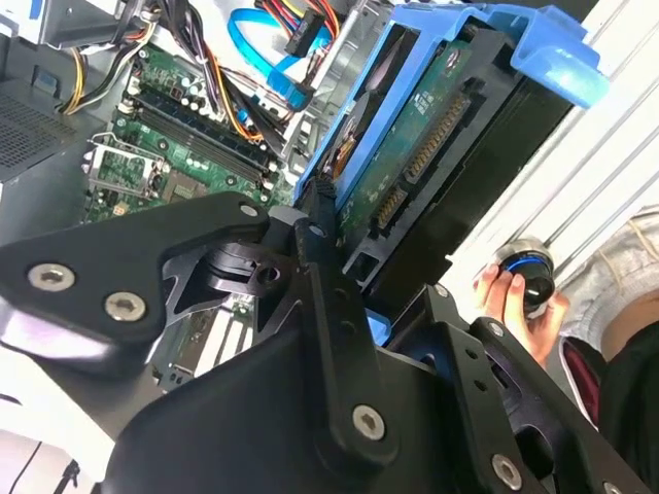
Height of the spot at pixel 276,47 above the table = 0.000 meters.
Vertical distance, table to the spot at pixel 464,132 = 0.311 meters.
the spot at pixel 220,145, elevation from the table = 0.031 meters.
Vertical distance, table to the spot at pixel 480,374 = 0.359 meters.
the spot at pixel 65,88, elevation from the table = 0.000 meters.
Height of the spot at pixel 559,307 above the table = 0.046 meters.
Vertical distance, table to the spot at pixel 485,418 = 0.370 meters.
